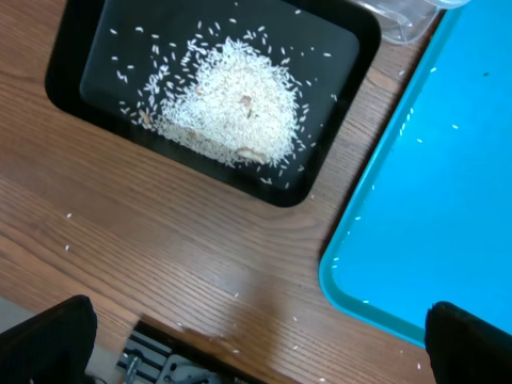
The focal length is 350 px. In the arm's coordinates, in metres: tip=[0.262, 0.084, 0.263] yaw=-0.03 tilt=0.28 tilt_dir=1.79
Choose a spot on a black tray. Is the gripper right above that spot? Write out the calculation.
Black tray: pixel (333, 27)
Spot straight below the gripper: (280, 179)
Offset right in the image: about 0.047 m
Offset up in the image: about 0.145 m
Image right, in the arm's axes = (cos(yaw), sin(yaw)) = (cos(-0.03), sin(-0.03)) = (1.000, -0.030)
Image up, in the arm's axes = (-sin(yaw), cos(yaw)) = (0.030, 1.000)
Move = offset right * image right + offset up * image up = 0.047 * (1.000, -0.030) + 0.145 * (0.030, 1.000) = (0.051, 0.144) m
Goal = tip + move = (0.262, 0.084) + (0.051, 0.144) = (0.313, 0.228) m
Length of the move = sqrt(0.051^2 + 0.144^2) = 0.153 m
Lined up (within 0.02 m)? 0.153 >= 0.02, so no
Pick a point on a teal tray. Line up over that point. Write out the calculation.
Teal tray: pixel (468, 230)
Spot straight below the gripper: (280, 179)
Offset right in the image: about 0.194 m
Offset up in the image: about -0.048 m
Image right, in the arm's axes = (cos(yaw), sin(yaw)) = (cos(-0.03), sin(-0.03)) = (1.000, -0.030)
Image up, in the arm's axes = (-sin(yaw), cos(yaw)) = (0.030, 1.000)
Move = offset right * image right + offset up * image up = 0.194 * (1.000, -0.030) + (-0.048) * (0.030, 1.000) = (0.193, -0.054) m
Goal = tip + move = (0.262, 0.084) + (0.193, -0.054) = (0.455, 0.030) m
Length of the move = sqrt(0.193^2 + (-0.054)^2) = 0.200 m
Lined up before the move (within 0.02 m)? 0.200 >= 0.02, so no
